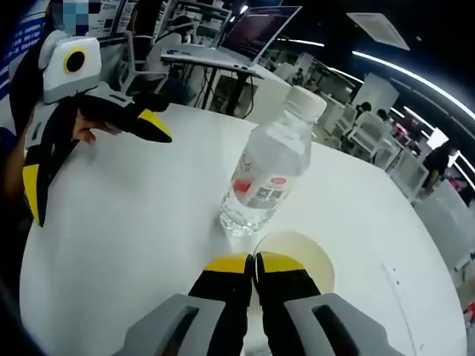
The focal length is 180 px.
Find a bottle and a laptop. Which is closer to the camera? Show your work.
Bottle: at (269, 174), depth ≈ 14.7 cm
Laptop: at (260, 33), depth ≈ 41.2 cm
Comparison: 14.7 < 41.2
Closer to the camera: bottle
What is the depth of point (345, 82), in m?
4.020
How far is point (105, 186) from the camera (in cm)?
17.9
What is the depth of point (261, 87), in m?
1.636
